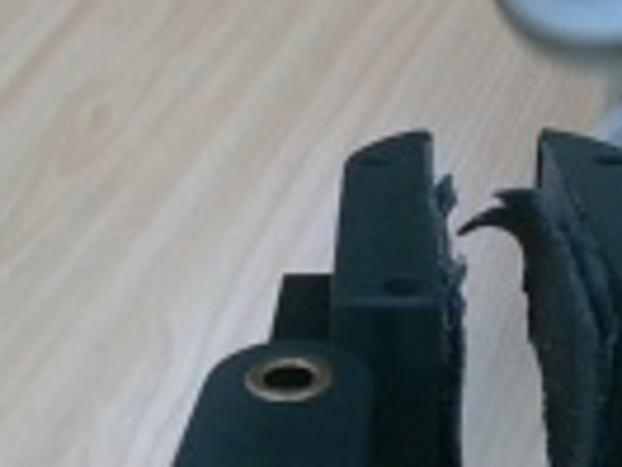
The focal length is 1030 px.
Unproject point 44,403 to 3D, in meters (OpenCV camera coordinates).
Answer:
(-0.066, 0.043, 0.265)

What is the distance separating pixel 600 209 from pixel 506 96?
0.200m

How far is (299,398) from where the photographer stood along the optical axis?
7.4 cm

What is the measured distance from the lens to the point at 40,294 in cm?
28.7

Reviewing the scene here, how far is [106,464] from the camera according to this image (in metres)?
0.251

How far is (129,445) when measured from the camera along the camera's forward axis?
25.2cm

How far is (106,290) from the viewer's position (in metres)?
0.282

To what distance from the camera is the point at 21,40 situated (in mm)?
354

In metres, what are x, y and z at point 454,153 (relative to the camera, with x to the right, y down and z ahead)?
(0.040, -0.022, 0.281)

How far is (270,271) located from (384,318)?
0.190 meters

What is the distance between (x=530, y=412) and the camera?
0.758 feet

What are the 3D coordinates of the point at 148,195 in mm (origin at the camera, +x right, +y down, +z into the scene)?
(-45, -11, 299)

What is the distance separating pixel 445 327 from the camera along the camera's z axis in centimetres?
8.5

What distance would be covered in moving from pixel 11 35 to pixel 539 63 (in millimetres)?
180

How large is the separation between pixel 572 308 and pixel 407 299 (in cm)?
1.6

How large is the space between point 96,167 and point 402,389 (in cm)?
24.0

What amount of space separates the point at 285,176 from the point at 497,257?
6.7 centimetres

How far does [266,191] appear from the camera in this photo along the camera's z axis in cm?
28.9
